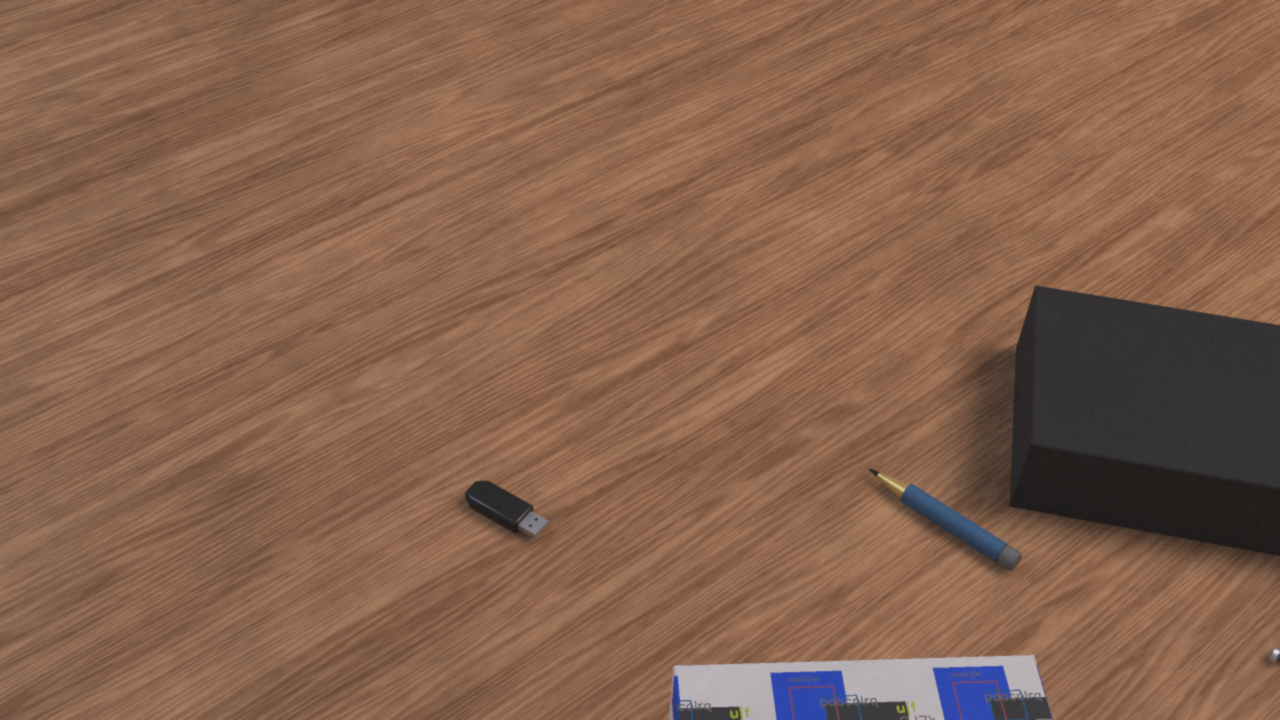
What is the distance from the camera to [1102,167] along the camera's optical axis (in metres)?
1.023

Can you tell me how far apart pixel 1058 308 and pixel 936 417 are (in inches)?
3.81

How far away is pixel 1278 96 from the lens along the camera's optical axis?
1094 millimetres

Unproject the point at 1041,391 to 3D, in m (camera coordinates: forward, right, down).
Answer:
(0.784, 0.225, 0.018)

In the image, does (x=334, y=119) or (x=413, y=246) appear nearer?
(x=413, y=246)

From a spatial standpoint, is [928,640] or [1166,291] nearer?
[928,640]

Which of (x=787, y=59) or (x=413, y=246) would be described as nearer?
(x=413, y=246)

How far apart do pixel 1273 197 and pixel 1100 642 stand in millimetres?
435

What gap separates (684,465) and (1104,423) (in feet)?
0.769

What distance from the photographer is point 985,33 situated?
1147 mm

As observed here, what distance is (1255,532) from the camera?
0.766 meters

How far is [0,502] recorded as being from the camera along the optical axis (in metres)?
0.776

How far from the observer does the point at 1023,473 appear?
773 mm

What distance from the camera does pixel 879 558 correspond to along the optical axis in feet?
2.514

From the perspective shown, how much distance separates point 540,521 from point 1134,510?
1.077ft

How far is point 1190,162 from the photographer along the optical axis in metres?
1.030

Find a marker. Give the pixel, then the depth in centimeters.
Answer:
(952,522), 77.2 centimeters

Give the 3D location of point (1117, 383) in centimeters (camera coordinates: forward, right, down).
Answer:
(79.0, 27.0, 1.3)
